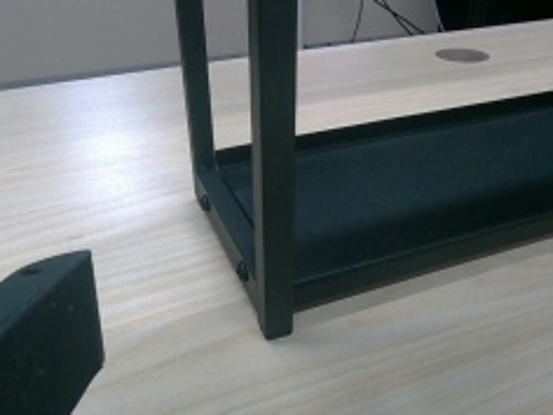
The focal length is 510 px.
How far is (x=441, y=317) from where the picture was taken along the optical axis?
13.6 cm

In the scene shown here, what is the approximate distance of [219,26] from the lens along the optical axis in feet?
4.49

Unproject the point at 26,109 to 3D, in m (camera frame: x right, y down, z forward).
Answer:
(-0.144, -0.057, 0.301)

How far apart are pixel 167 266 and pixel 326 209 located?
2.17 inches

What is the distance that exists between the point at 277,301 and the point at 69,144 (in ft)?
0.56

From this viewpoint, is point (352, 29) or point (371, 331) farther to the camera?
point (352, 29)

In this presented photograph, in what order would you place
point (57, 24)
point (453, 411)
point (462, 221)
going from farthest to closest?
point (57, 24), point (462, 221), point (453, 411)

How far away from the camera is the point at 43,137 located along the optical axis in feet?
0.86

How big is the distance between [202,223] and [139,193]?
38 mm

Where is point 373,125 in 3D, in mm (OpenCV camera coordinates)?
(41, -35, 216)

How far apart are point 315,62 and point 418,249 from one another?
23.8 cm

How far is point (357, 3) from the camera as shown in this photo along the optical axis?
1.46 m

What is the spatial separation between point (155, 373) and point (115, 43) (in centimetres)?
131.9

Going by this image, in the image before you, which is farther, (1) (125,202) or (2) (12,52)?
(2) (12,52)

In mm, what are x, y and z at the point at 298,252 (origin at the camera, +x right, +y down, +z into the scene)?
(7, 13, 152)

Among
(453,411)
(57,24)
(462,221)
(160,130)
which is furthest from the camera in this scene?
(57,24)

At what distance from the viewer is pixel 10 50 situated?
1238 mm

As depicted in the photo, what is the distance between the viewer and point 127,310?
0.15 m

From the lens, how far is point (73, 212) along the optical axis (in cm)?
19.6

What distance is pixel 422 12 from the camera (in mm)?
1519

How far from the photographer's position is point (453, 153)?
20.5cm

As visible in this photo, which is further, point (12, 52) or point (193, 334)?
point (12, 52)
